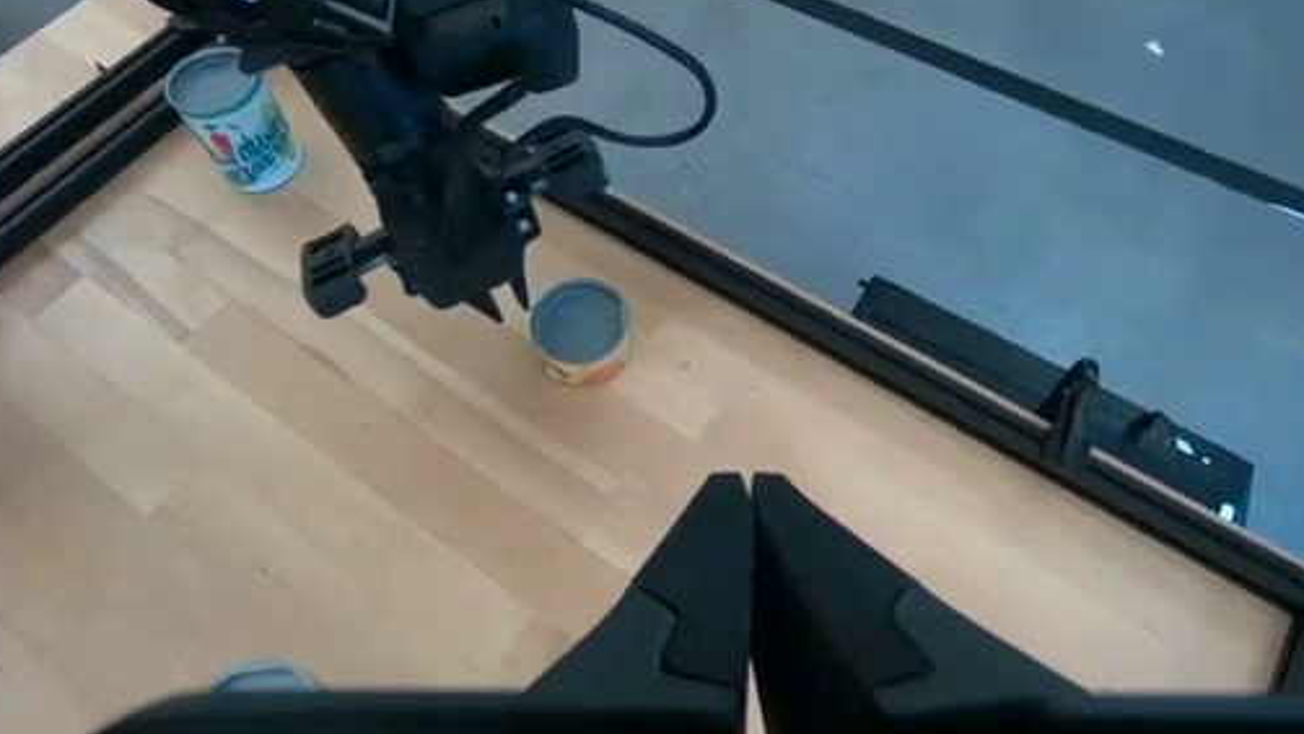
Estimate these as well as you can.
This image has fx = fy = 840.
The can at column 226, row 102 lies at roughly 58.0 centimetres from the camera.
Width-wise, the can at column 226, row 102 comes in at 6.1 centimetres.
